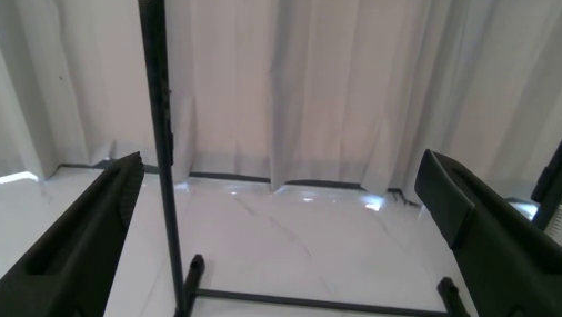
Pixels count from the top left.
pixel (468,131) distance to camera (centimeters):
136
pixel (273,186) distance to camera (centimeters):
143
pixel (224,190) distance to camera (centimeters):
142
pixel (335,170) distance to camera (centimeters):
148
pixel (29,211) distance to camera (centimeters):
119
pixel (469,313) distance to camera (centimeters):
98
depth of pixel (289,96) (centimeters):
134
